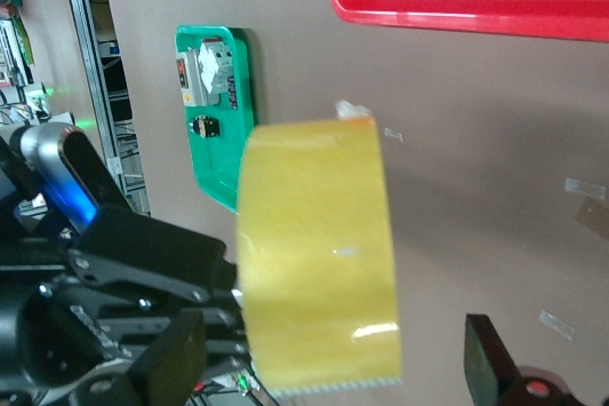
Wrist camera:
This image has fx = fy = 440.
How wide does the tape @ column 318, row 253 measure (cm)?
5.5 cm
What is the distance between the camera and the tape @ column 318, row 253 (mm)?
155 mm
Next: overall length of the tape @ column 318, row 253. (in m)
0.108 m
